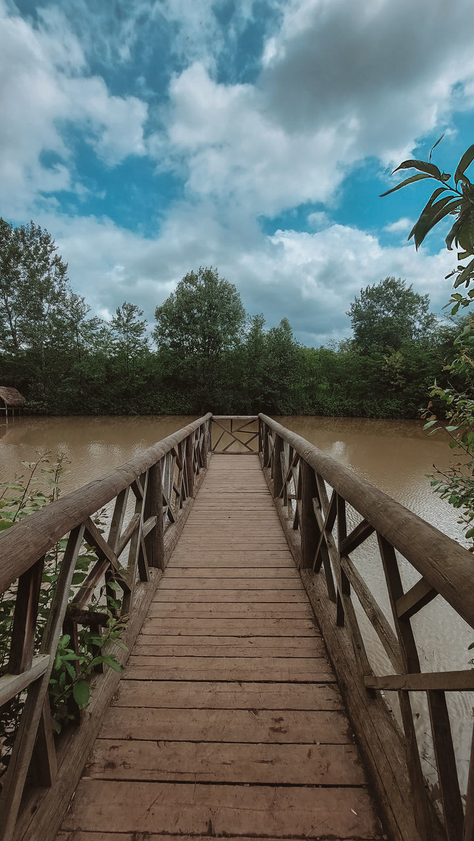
Planning a pinch grasp: is the leaf at pixel (432, 219) narrower than the 0.3 ft finger gap? Yes or no?
yes
The tropical leaf at pixel (420, 167) or the railing post at pixel (308, 515): which one is farther away from the camera?
the railing post
Could you tell me how long the railing post at pixel (308, 515) is in the real world? Answer in feet.
2.8 ft
